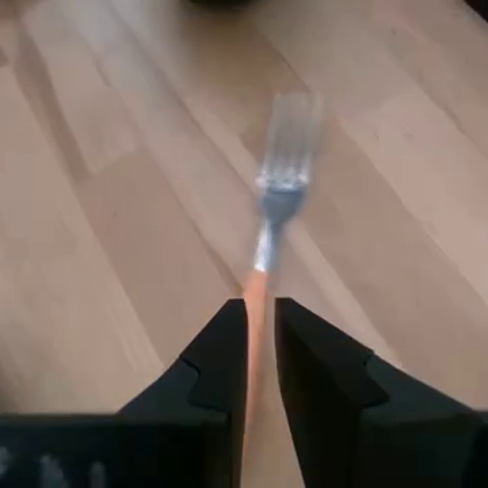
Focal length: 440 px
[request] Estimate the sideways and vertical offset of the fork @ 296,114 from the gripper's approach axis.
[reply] Go 0.031 meters to the right and 0.037 meters up.
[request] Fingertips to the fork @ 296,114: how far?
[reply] 0.167 meters, roughly.
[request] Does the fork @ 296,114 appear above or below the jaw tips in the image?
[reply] In the image, the fork @ 296,114 is above the jaw tips.
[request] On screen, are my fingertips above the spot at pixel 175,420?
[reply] Yes.
